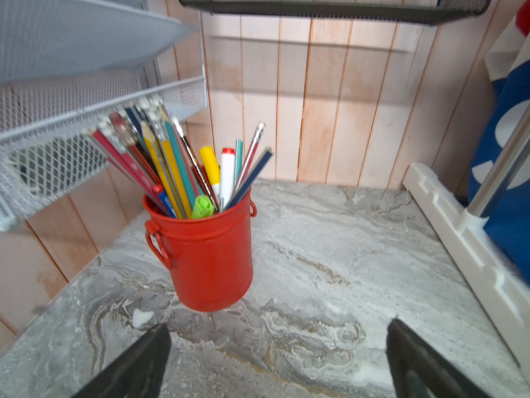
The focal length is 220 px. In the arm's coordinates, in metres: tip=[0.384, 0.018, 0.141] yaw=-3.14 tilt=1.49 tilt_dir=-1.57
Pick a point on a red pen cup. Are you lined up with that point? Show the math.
Red pen cup: at (212, 254)
Where the gripper would land, going straight down: below the image
Error right in the image ≈ -0.055 m
Error up in the image ≈ 0.089 m
Image right, in the arm's axes = (cos(yaw), sin(yaw)) = (cos(-3.14), sin(-3.14)) = (-1.000, -0.002)
Image up, in the arm's axes = (-sin(yaw), cos(yaw)) = (0.002, -1.000)
Move = error right * image right + error up * image up = -0.055 * (-1.000, -0.002) + 0.089 * (0.002, -1.000) = (0.055, -0.089) m
New position = tip + move = (0.384, 0.018) + (0.055, -0.089) = (0.439, -0.071) m
Length of the move = sqrt(0.055^2 + (-0.089)^2) = 0.105 m
Lined up (within 0.02 m)? 0.105 >= 0.02, so no
